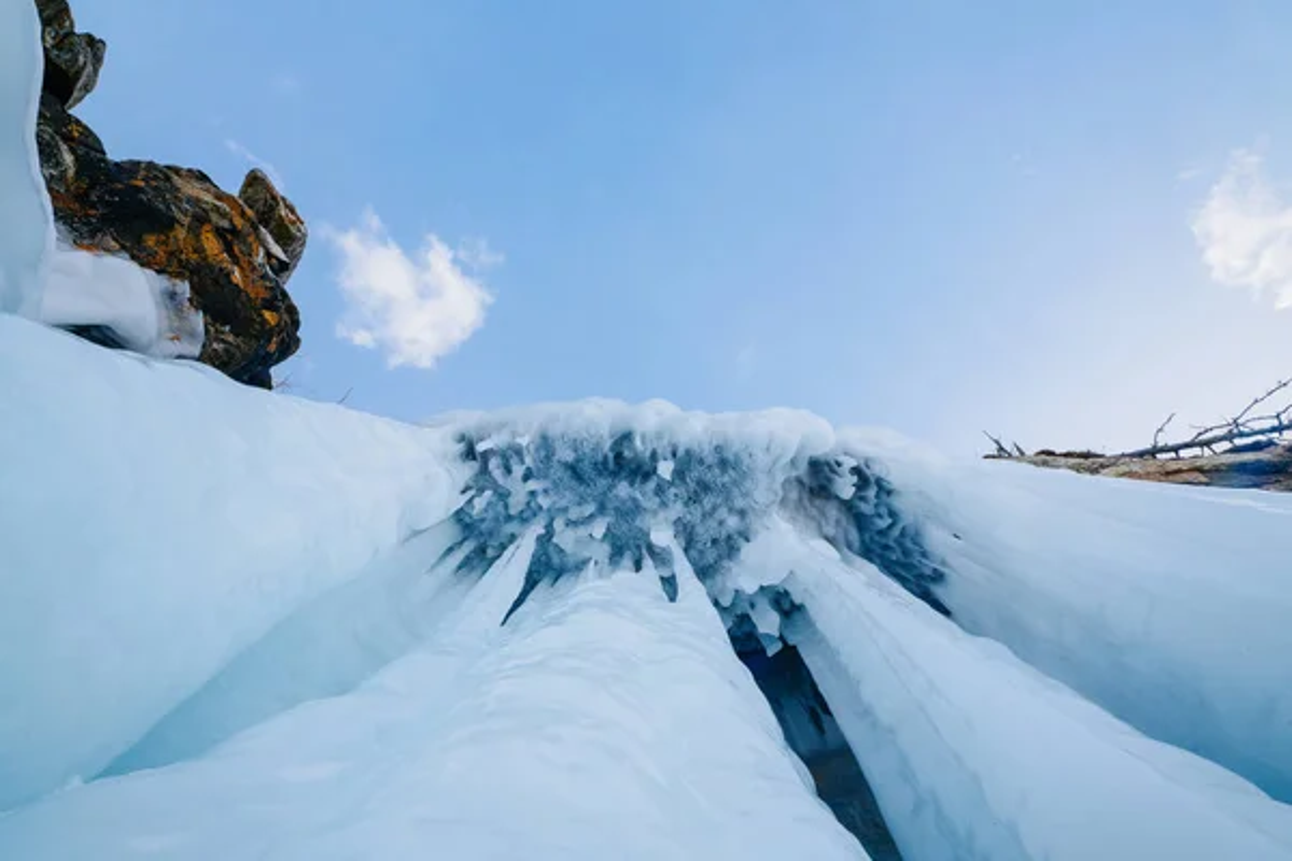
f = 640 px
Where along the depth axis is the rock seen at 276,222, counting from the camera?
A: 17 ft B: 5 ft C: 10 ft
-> C
